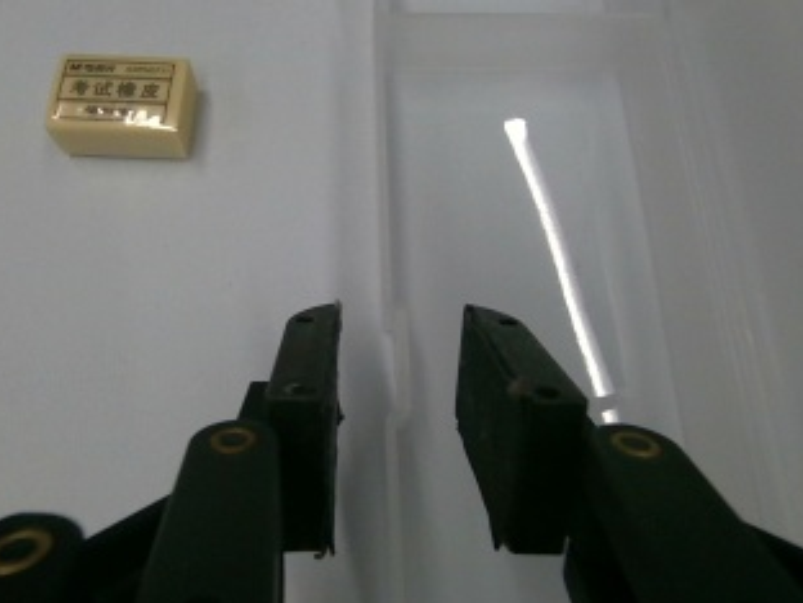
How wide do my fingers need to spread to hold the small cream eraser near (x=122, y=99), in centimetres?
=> 2.4 centimetres
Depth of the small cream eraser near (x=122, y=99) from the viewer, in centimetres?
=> 13.6 centimetres
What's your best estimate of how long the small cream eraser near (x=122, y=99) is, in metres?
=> 0.034 metres
